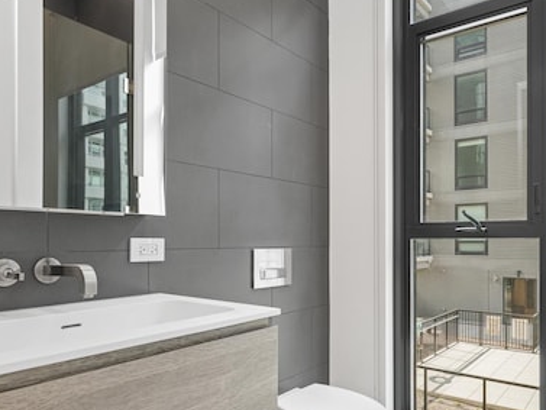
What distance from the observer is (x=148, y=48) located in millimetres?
1541

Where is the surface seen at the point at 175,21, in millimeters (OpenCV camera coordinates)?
(-326, -628, 1643)

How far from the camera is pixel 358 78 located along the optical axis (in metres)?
2.23

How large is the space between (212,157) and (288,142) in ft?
1.57

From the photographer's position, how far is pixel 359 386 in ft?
6.86

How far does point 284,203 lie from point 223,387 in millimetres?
1060

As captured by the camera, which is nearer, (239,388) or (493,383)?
(239,388)

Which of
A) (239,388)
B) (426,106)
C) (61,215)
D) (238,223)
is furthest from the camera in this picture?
(426,106)

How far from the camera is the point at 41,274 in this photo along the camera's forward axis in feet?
4.12

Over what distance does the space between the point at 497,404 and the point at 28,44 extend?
2208 millimetres

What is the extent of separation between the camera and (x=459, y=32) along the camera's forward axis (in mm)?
2110

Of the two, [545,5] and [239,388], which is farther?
[545,5]

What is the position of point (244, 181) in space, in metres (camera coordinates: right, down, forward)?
(-0.11, -0.09, 1.83)

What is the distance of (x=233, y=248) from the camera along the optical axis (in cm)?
178

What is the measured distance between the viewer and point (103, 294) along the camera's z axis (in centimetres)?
140

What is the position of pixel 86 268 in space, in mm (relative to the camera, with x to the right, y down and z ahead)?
(-452, 160, 1133)

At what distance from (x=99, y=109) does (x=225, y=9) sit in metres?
0.70

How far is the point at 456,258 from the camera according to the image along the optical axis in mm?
2017

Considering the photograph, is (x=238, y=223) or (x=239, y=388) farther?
(x=238, y=223)

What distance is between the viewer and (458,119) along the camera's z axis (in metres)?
2.08

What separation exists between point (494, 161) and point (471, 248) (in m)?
0.41

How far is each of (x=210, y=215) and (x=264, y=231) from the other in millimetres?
297

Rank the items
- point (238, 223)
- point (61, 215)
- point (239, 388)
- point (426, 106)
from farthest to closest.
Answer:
point (426, 106), point (238, 223), point (61, 215), point (239, 388)
